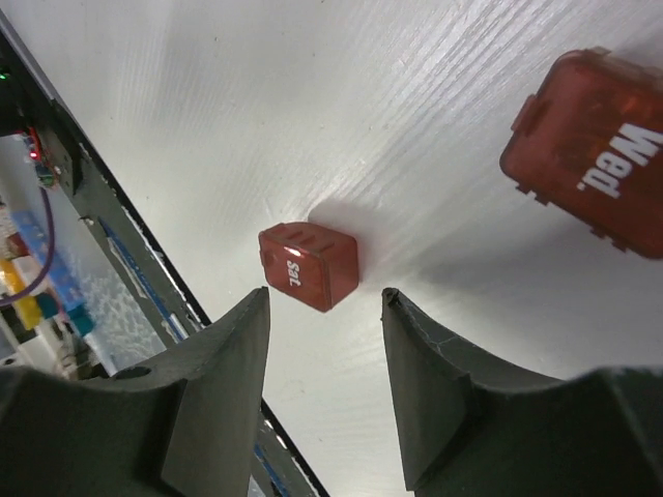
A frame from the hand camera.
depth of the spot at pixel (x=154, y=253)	13.0 inches.
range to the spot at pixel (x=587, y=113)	3.0 inches.
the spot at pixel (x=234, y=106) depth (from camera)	7.2 inches.
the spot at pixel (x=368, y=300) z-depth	6.9 inches.
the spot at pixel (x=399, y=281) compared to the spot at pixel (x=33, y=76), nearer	The spot at pixel (x=399, y=281).
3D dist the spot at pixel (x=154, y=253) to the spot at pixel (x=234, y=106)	7.5 inches.
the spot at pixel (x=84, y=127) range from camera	12.8 inches.
